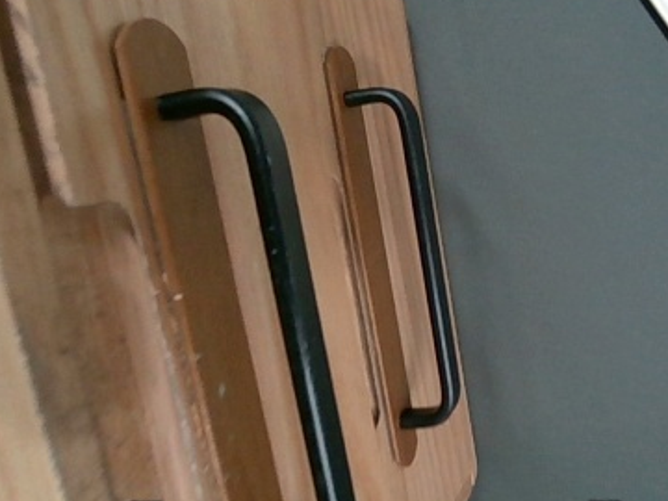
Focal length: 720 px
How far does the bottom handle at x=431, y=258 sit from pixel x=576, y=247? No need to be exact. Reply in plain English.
Between pixel x=576, y=247 and the bottom handle at x=431, y=258, the distance is 13 centimetres.
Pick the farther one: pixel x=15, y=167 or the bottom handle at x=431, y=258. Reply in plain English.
For pixel x=15, y=167 versus the bottom handle at x=431, y=258, the deeper object is the bottom handle at x=431, y=258.
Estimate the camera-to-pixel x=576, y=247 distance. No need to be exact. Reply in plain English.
Pixel x=576, y=247 sits 44 centimetres from the camera.
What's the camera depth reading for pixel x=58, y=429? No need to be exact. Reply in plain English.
Seen from the camera, pixel x=58, y=429 lies at a depth of 17 centimetres.
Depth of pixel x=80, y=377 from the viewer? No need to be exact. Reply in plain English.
The range from the camera to pixel x=80, y=377 is 17 centimetres.
